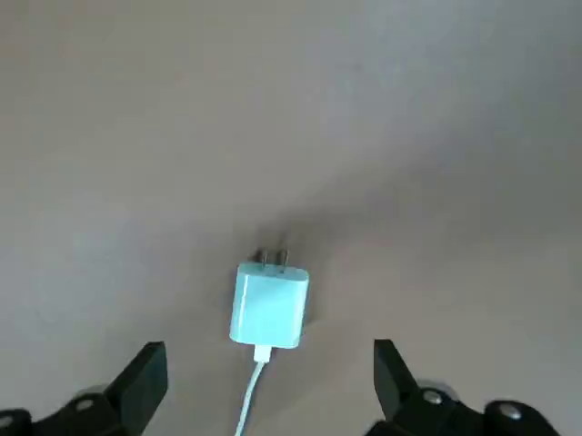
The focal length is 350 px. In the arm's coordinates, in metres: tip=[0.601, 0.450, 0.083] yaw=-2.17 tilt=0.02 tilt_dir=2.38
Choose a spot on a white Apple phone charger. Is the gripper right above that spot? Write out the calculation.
White Apple phone charger: at (270, 303)
Where the gripper would land: (278, 302)
Error right in the picture ≈ -0.004 m
Error up in the picture ≈ -0.001 m
Picture right, in the arm's axes = (cos(yaw), sin(yaw)) = (cos(-2.17), sin(-2.17)) = (-0.564, -0.826)
Picture up, in the arm's axes = (-sin(yaw), cos(yaw)) = (0.826, -0.564)
Move = error right × picture right + error up × picture up = -0.004 × (-0.564, -0.826) + (-0.001) × (0.826, -0.564) = (0.001, 0.004) m
New position = tip + move = (0.601, 0.450) + (0.001, 0.004) = (0.602, 0.454) m
Distance to move = √(0.001² + 0.004²) = 0.004 m
Lined up (within 0.02 m)? 0.004 < 0.02, so yes
